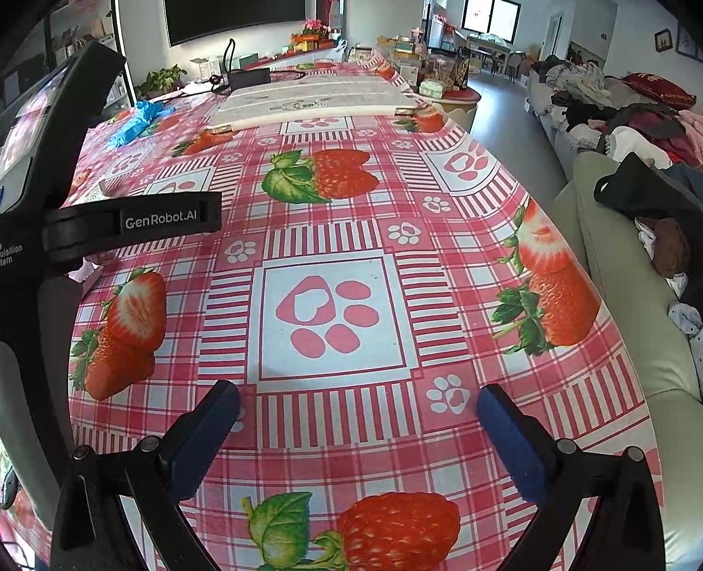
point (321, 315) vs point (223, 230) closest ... point (321, 315)
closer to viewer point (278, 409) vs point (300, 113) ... point (278, 409)
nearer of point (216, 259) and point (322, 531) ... point (322, 531)
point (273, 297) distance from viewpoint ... 6 inches
